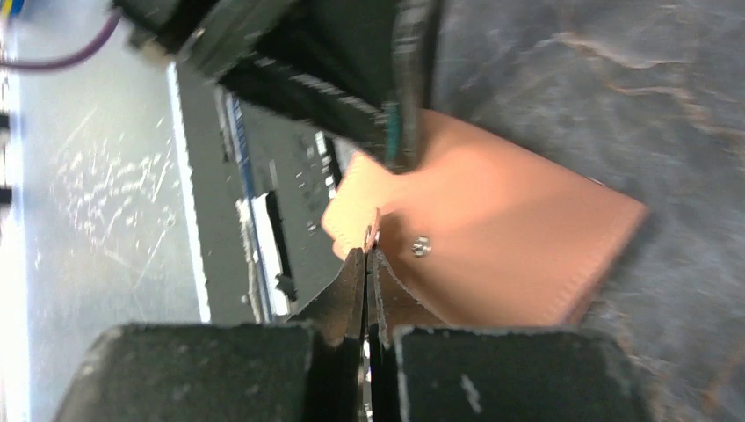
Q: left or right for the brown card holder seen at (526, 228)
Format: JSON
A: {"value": "right"}
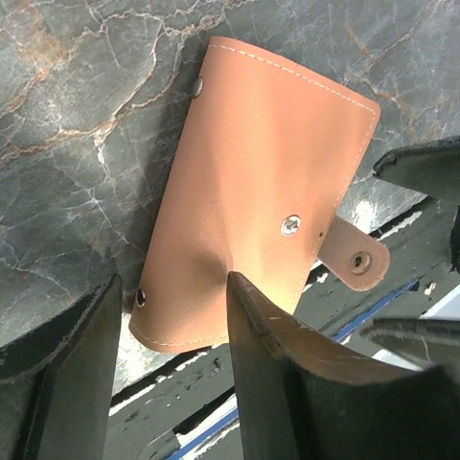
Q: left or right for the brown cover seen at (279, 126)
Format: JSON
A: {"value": "right"}
